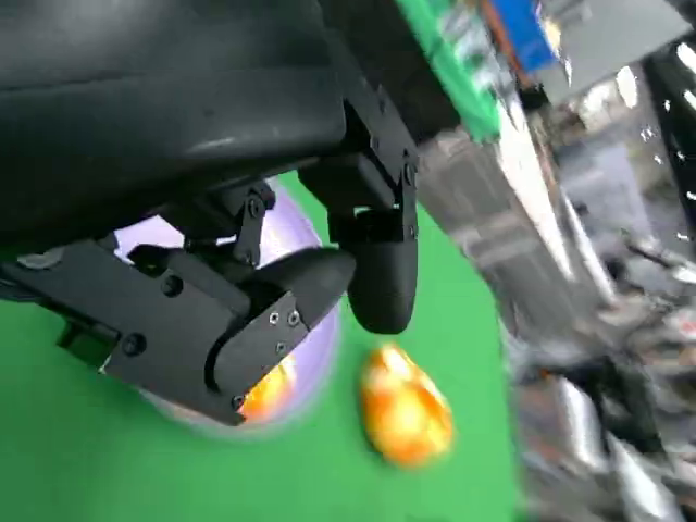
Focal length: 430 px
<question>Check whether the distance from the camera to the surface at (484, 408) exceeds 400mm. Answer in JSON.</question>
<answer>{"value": true}</answer>
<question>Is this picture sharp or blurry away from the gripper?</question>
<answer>Blurry, likely from motion</answer>
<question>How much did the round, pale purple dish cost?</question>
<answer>I can't tell what the dish cost from a photo.</answer>
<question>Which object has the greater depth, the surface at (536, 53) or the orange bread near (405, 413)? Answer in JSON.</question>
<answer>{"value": "surface at (536, 53)"}</answer>
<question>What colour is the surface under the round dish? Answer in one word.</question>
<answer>Green</answer>
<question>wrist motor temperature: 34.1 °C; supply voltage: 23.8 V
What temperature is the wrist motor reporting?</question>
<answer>The wrist motor is reporting 34.1 °C.</answer>
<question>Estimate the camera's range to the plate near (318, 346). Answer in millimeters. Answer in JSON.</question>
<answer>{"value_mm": 341}</answer>
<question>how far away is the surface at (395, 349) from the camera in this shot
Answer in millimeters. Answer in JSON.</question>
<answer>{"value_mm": 386}</answer>
